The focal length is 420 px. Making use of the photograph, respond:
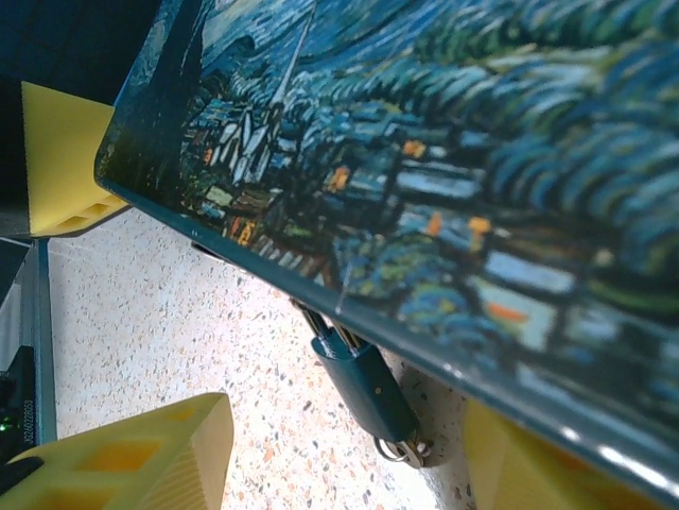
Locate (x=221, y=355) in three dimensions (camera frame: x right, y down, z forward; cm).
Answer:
(-5.3, 4.3, 18.4)

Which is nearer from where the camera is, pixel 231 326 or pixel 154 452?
pixel 154 452

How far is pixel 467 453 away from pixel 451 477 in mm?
16

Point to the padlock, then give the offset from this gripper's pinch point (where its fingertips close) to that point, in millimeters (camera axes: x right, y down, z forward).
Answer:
[359,380], offset (3, -8, -1)

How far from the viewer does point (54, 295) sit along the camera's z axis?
0.405 m

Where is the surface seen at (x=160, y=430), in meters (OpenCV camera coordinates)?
(-0.032, 0.030, 0.073)

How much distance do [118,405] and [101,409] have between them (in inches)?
0.94

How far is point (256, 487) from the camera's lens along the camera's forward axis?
5.76 inches

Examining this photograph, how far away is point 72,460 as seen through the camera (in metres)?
0.064

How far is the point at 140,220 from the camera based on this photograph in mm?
303

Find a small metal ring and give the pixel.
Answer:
(403, 452)

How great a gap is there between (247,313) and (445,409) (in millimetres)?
100

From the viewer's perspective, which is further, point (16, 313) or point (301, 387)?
point (16, 313)

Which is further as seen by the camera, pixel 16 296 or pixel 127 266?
pixel 16 296

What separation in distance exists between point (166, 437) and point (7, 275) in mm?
647

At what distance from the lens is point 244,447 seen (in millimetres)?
156

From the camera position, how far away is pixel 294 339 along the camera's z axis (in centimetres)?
15.6

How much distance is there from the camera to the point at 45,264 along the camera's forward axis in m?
0.480

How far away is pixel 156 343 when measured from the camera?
22.9cm
